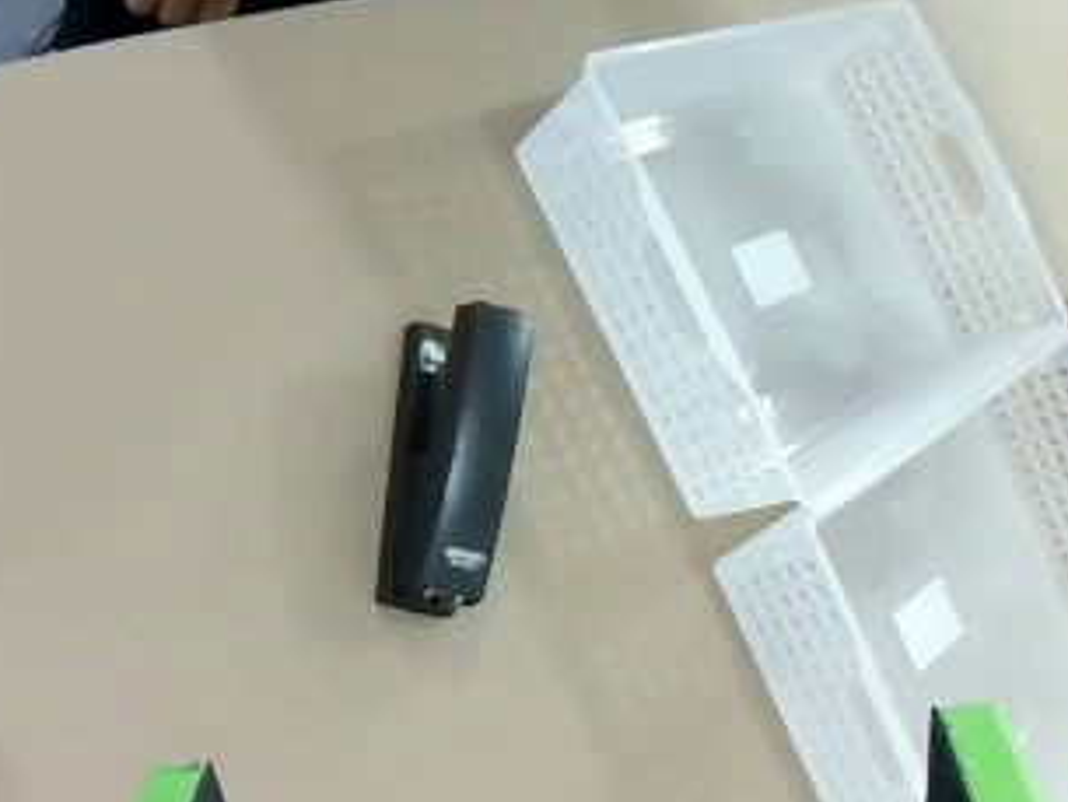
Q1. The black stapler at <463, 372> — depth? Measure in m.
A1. 0.471 m

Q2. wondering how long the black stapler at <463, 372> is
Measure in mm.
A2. 118 mm

